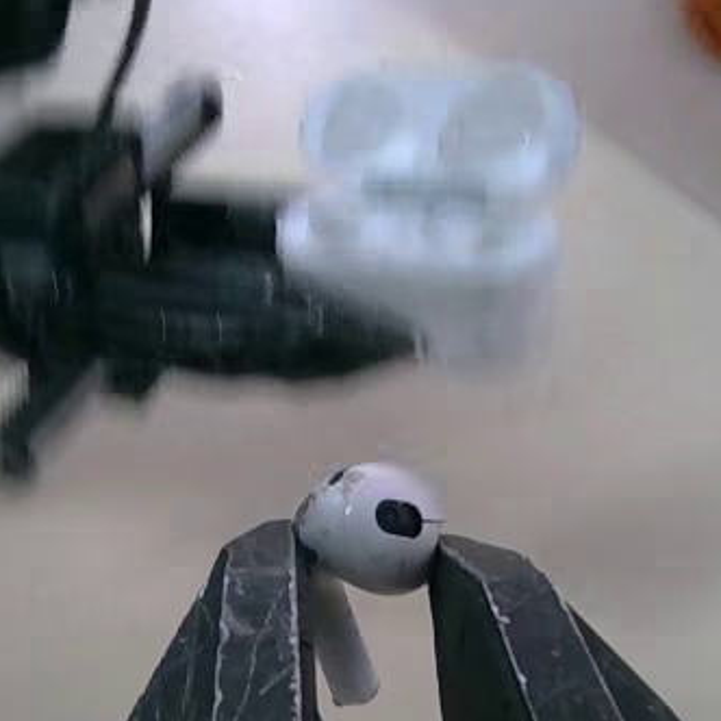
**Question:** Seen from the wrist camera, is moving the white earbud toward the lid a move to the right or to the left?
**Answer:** right

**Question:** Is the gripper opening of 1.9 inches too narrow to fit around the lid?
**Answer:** No.

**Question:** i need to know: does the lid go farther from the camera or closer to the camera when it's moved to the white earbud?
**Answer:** closer

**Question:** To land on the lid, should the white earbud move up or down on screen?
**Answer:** up

